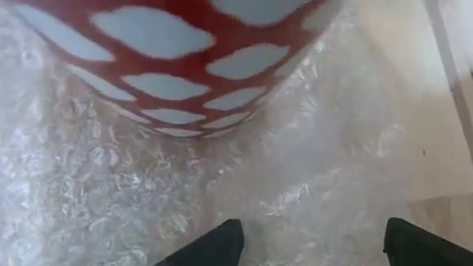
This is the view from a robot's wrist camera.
end effector aim correction toward the bubble wrap sheet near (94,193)	left 0.071 m / up 0.014 m
